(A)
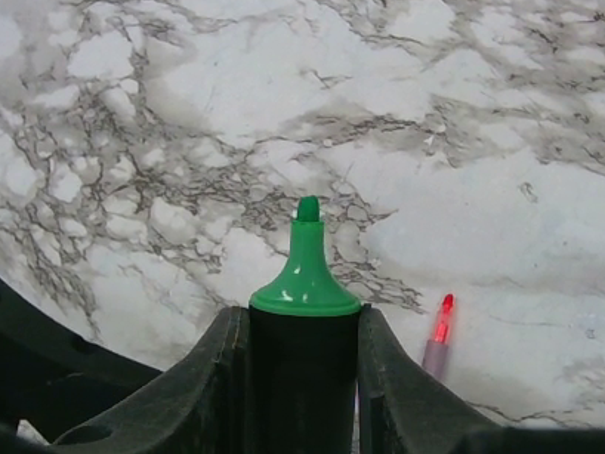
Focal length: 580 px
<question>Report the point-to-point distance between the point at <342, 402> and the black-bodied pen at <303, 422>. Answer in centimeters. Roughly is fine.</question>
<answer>about 1 cm</answer>
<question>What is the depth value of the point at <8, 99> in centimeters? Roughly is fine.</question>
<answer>about 45 cm</answer>
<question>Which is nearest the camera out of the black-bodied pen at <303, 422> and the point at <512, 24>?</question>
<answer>the black-bodied pen at <303, 422></answer>
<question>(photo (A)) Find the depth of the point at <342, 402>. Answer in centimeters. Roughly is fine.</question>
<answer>about 14 cm</answer>
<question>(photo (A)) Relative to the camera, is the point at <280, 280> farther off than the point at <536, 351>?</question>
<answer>no</answer>
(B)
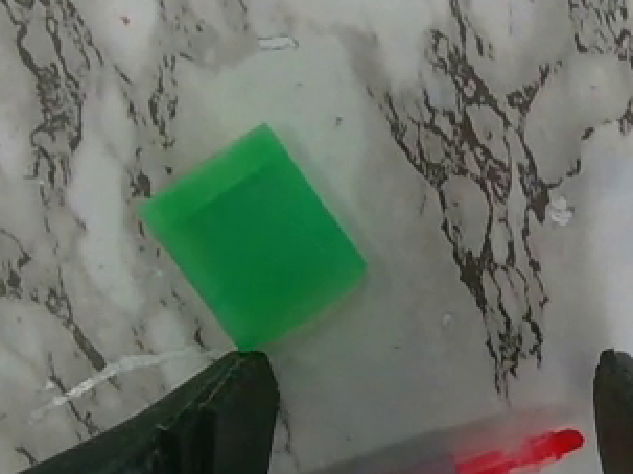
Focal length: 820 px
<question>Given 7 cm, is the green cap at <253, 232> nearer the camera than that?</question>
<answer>no</answer>
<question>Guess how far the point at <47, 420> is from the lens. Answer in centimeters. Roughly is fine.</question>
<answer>about 16 cm</answer>
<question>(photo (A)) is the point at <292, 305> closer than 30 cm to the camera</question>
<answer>yes</answer>
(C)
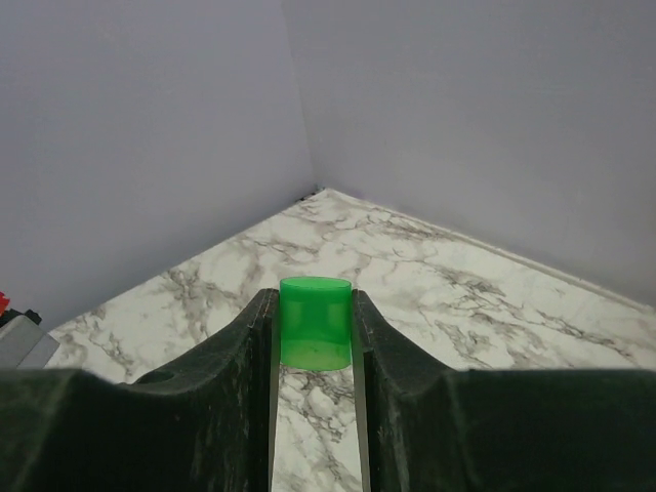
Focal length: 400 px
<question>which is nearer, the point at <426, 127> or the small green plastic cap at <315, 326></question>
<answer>the small green plastic cap at <315, 326></answer>
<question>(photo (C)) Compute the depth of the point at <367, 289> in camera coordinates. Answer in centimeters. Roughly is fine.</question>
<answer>about 56 cm</answer>
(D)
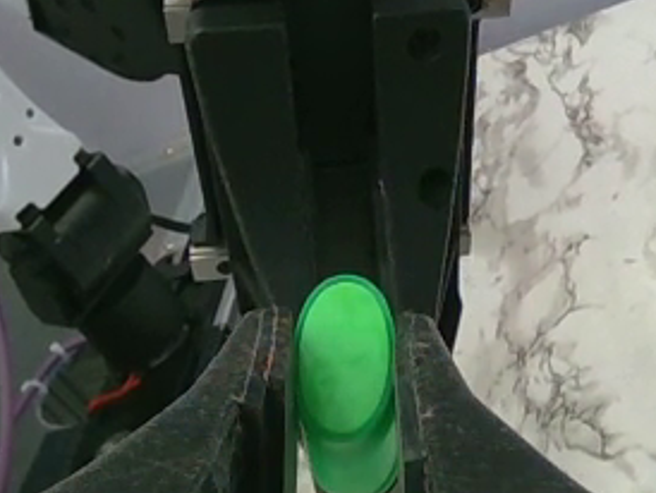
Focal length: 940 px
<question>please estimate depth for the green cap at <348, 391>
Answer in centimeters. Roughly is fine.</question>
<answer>about 13 cm</answer>
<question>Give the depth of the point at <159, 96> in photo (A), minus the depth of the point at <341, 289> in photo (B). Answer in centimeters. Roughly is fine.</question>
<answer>26 cm</answer>
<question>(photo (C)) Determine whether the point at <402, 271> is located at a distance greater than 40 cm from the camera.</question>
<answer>yes</answer>
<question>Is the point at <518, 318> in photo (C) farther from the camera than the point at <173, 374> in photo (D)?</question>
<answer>no</answer>
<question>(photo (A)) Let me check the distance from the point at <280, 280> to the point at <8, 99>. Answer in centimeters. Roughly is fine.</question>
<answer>about 39 cm</answer>
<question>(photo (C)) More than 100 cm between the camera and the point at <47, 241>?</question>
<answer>no</answer>
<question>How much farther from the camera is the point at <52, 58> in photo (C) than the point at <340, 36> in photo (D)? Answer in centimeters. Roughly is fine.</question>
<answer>31 cm</answer>
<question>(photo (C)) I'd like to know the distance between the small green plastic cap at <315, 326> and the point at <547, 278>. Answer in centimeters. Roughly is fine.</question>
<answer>about 49 cm</answer>
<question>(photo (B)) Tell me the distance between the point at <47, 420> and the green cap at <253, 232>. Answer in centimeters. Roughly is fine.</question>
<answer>about 6 cm</answer>
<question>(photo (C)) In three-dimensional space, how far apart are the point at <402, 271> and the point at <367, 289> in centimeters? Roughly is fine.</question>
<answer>about 6 cm</answer>
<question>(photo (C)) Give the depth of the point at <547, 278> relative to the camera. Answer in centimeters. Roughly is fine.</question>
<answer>about 53 cm</answer>
